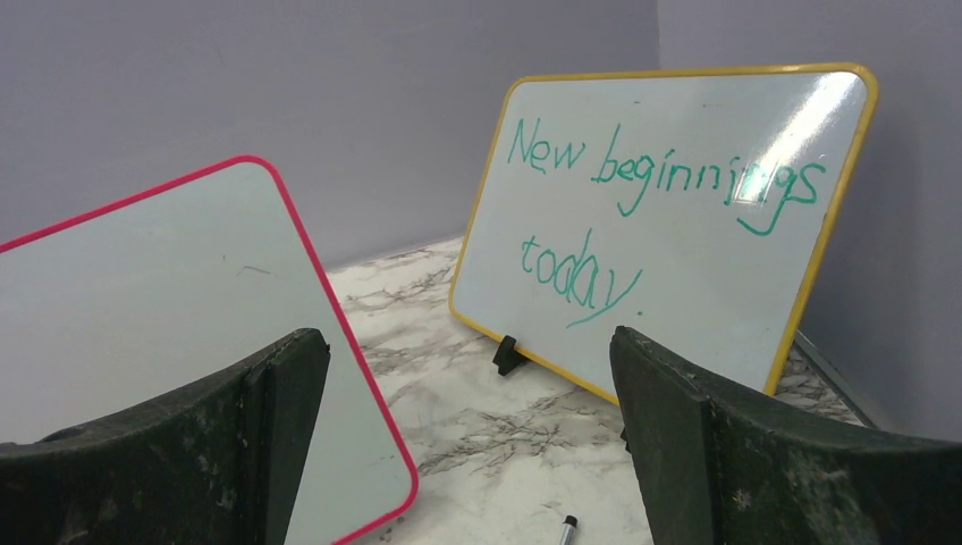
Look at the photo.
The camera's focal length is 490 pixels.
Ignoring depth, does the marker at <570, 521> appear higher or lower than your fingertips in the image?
lower
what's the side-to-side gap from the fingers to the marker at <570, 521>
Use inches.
2.7 in to the right
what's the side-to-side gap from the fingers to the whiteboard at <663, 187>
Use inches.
6.0 in to the right
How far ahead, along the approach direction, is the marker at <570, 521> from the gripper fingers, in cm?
1.2 cm
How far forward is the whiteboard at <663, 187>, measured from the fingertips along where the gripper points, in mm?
233 mm
